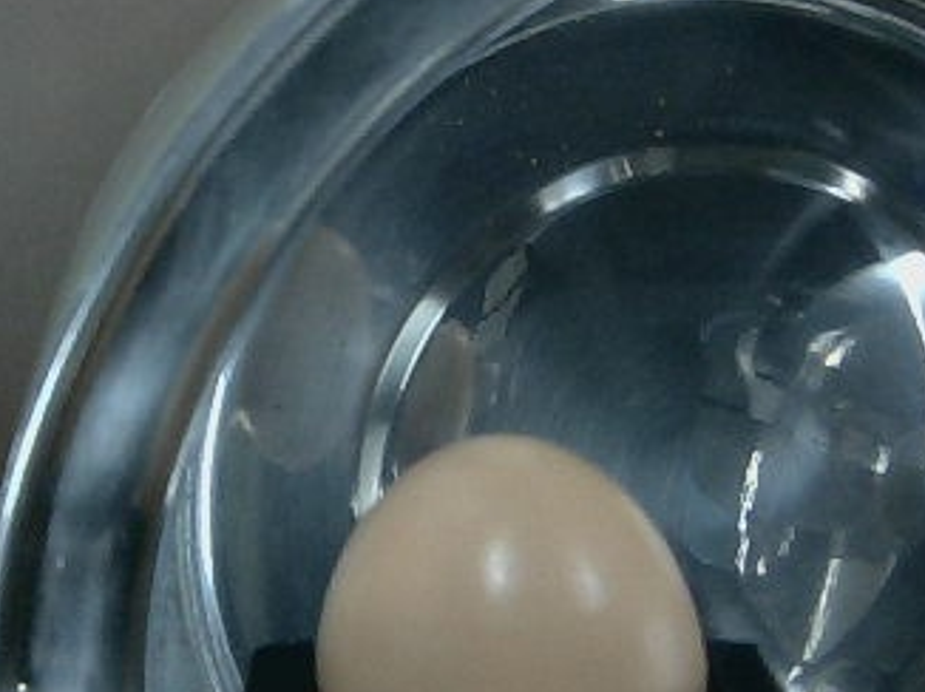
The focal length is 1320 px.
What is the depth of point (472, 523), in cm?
13.5
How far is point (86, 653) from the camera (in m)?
0.15
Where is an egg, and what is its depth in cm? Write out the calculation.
Location: (512, 639)
Edges: (319, 683), (705, 683)
Span in pixels = 705 − 319 = 386 px
True span ≈ 4.0 cm
Depth = focal length × true span / span in pixels = 1320 × 4.0 / 386 = 13.7 cm
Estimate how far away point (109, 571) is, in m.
0.15
